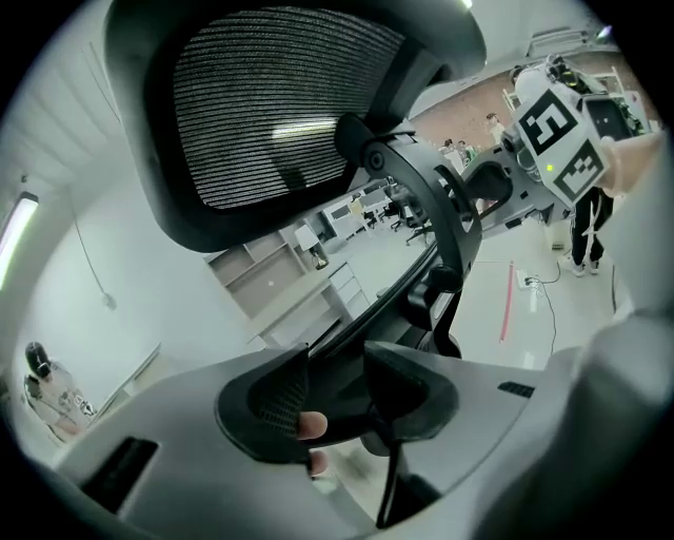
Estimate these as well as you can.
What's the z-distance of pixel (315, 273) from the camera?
Roughly 133.7 centimeters.

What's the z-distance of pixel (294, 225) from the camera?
Roughly 136.8 centimeters.

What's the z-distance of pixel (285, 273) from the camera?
Roughly 139.2 centimeters.

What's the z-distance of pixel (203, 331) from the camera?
Roughly 96.2 centimeters.

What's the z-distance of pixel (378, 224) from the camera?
Roughly 434.6 centimeters.

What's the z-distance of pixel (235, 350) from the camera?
Roughly 110.2 centimeters.

